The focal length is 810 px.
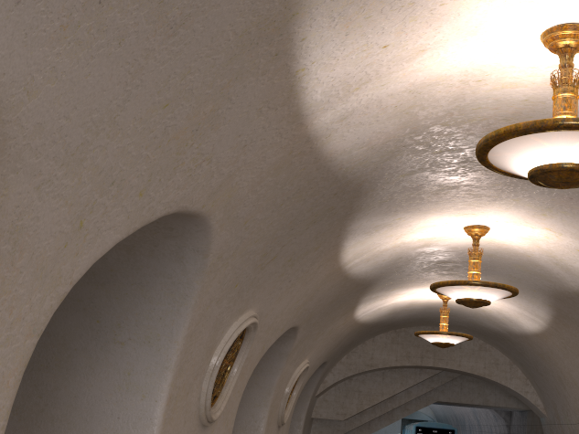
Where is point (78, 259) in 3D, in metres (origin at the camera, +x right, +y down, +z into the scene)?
(-1.06, 0.22, 4.04)

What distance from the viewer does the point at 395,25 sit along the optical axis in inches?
179

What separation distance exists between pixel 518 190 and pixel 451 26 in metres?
3.61

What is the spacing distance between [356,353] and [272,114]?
14.5m

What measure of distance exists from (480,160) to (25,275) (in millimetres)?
2740

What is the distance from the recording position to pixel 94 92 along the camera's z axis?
3.35 m

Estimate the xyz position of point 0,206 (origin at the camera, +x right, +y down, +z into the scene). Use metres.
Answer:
(-1.14, -0.04, 3.19)

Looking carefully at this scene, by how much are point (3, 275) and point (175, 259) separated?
2612mm

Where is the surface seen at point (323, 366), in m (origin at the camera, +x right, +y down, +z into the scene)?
(0.73, 3.23, 17.33)

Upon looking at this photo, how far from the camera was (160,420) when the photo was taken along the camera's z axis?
6.44 m

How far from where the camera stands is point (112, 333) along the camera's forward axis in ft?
21.3

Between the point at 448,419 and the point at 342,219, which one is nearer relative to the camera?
the point at 342,219

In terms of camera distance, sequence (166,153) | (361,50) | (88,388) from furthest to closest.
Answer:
(88,388) > (361,50) > (166,153)

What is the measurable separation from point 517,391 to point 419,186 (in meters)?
11.9

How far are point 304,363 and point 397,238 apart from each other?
15.4 feet

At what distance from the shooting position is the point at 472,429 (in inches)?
1323

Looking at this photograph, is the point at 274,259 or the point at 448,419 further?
the point at 448,419

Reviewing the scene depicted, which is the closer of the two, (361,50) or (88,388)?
(361,50)

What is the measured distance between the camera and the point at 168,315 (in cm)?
634

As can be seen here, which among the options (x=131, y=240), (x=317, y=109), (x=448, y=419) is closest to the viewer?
(x=317, y=109)

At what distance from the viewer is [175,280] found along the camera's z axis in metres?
6.16

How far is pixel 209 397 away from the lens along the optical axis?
7.63 metres

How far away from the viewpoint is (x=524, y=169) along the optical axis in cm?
473
